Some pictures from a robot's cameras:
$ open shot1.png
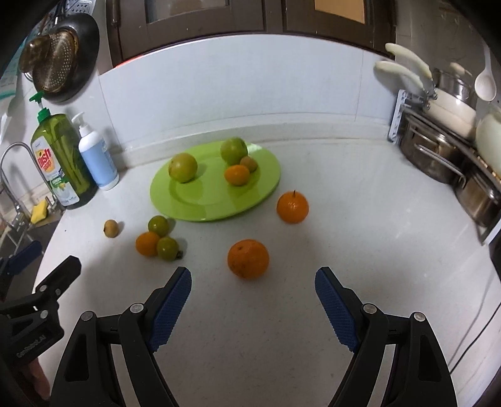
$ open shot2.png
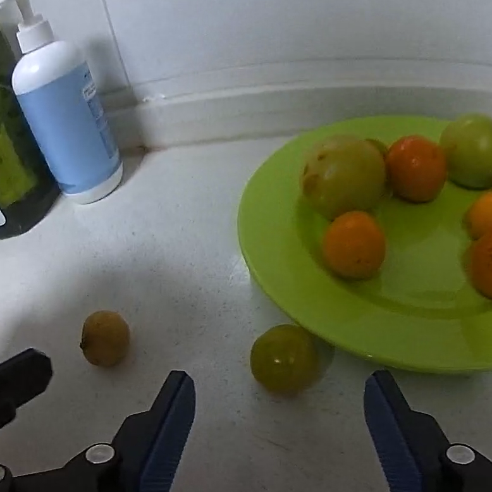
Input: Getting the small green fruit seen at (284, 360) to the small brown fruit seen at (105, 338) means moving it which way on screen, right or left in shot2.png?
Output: left
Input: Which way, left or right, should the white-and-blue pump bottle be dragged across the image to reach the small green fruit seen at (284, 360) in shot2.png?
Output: right
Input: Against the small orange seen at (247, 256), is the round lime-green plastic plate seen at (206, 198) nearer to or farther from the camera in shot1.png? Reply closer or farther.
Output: farther
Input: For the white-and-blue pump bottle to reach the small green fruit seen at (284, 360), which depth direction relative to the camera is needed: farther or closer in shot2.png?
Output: closer
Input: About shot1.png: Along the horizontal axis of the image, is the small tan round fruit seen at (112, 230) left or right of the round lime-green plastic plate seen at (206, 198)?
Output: left
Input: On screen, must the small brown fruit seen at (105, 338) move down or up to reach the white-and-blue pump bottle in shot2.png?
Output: up
